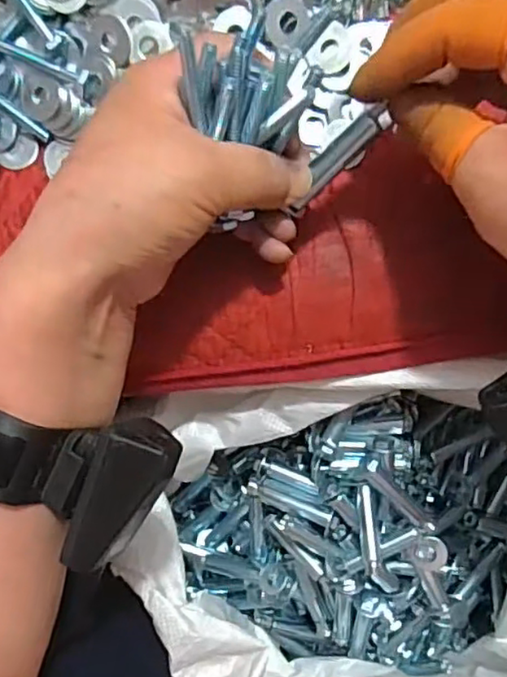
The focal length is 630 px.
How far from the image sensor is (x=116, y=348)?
0.280 metres

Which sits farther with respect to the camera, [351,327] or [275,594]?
[275,594]

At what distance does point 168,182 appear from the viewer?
24.1cm

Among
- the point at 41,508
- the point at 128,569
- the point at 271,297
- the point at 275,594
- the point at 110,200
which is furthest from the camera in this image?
the point at 275,594

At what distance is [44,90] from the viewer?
32.8 cm

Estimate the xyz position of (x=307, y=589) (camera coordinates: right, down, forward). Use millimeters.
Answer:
(36, 171, 407)

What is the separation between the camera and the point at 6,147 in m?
0.335

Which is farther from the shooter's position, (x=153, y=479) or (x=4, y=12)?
(x=4, y=12)

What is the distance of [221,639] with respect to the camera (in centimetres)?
35.3

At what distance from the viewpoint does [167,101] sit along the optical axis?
255 mm

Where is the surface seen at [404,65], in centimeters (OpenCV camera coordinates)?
(5.4, -9.4, 24.1)

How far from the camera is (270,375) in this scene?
1.118 feet

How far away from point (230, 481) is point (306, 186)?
0.779 ft

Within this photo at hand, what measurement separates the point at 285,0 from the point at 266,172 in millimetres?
100

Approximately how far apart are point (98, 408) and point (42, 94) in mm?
158

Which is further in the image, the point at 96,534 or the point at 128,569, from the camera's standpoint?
the point at 128,569

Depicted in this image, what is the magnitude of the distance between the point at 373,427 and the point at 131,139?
0.229 m

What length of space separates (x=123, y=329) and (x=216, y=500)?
0.212 meters

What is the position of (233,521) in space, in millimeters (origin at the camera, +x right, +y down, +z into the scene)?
(-14, 136, 448)

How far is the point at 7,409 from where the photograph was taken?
9.84 inches

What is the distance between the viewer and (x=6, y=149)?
13.21 inches

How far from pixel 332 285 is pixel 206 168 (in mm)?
97

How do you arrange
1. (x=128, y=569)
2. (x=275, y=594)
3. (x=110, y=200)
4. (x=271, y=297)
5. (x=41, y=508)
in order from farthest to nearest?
1. (x=275, y=594)
2. (x=128, y=569)
3. (x=271, y=297)
4. (x=41, y=508)
5. (x=110, y=200)
